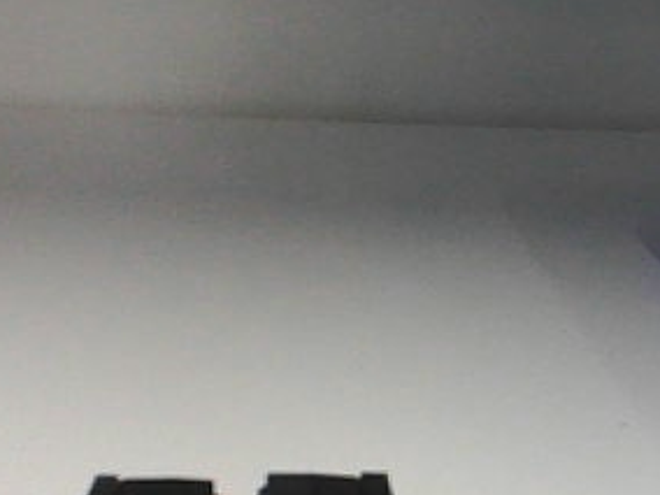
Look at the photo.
[request] Give the 3D distance separating the shelf at [110, 359] and the surface at [352, 56]. (Unit: centimeters) No need to be exact. Digits only.
[reply] 27
[request] Give the 3D distance separating the surface at [80, 22] and the surface at [431, 321]. (Unit: centimeters) No need to be exact. Digits only.
[reply] 26
[request] Give the 3D distance separating the surface at [651, 340] and the surface at [614, 417]. (Unit: centimeters) No need to be exact. Digits only.
[reply] 5
[request] Give the 3D distance separating the surface at [273, 407] and the surface at [475, 386]. (Unit: centimeters) No need to be exact. Digits only.
[reply] 5
[request] Quick one: depth of the shelf at [110, 359], in centimeters? No need to be exact. Digits only.
[reply] 27
[request] Relative to the camera, is the surface at [614, 417] nearer than the surface at [651, 340]? Answer yes or no.
[reply] Yes.
